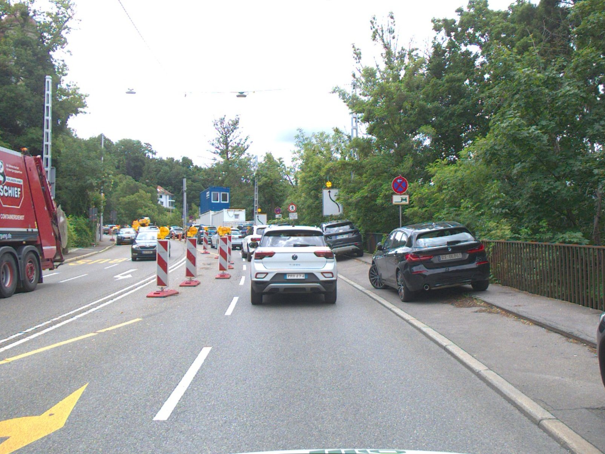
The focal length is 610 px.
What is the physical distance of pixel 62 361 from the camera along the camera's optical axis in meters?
7.38

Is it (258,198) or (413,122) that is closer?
(413,122)

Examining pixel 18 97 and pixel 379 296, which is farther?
pixel 18 97

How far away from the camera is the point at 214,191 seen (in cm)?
7498

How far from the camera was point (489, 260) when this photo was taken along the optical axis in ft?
38.6

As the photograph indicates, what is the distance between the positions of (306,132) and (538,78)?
37238 millimetres

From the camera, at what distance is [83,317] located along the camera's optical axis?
35.9ft

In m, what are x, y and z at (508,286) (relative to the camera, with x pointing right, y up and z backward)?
(4.30, -1.19, -12.59)

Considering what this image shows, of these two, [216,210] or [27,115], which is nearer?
[27,115]

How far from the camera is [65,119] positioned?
54.3 metres

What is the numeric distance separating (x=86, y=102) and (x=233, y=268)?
126 ft

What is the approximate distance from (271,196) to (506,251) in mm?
60872

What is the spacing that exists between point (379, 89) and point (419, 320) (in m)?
20.1

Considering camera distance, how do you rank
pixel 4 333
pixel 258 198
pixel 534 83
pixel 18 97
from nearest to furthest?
1. pixel 4 333
2. pixel 534 83
3. pixel 18 97
4. pixel 258 198

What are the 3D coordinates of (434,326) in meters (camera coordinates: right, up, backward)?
(1.95, -1.40, -8.96)

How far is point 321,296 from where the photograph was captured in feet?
38.4

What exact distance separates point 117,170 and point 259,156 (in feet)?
56.2

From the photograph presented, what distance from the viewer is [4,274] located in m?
14.8

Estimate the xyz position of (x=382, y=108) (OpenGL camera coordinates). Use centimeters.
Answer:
(389, 545, -2938)

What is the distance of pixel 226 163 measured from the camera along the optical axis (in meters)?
76.1

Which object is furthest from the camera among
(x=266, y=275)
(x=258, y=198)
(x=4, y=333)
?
(x=258, y=198)

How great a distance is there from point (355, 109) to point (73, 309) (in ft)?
68.2

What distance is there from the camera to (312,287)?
37.9 ft
